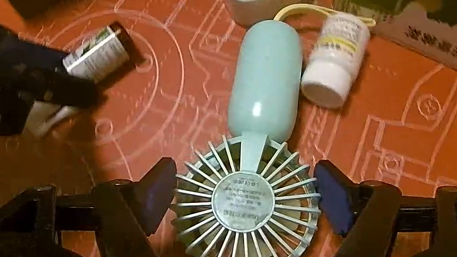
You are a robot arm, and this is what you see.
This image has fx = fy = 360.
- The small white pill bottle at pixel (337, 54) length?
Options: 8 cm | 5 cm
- 5 cm
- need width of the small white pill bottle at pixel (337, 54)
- 3 cm
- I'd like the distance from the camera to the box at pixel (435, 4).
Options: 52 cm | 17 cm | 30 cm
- 17 cm
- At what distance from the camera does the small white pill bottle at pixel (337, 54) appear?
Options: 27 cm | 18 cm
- 18 cm
